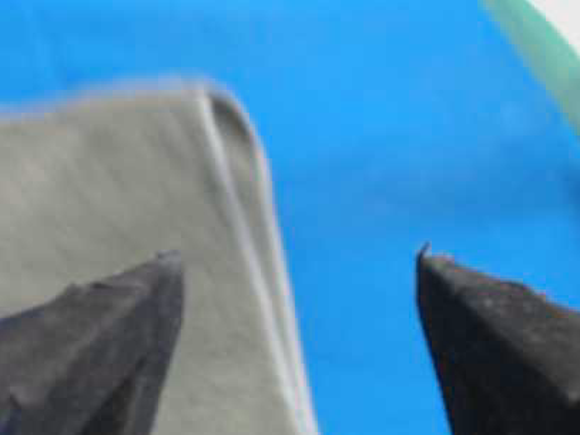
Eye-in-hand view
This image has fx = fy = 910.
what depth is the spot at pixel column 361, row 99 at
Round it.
47 cm
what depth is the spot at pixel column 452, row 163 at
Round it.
44 cm
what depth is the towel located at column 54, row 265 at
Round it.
40 cm
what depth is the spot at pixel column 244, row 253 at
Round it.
40 cm
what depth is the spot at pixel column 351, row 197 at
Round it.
43 cm
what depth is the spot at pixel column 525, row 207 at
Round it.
43 cm
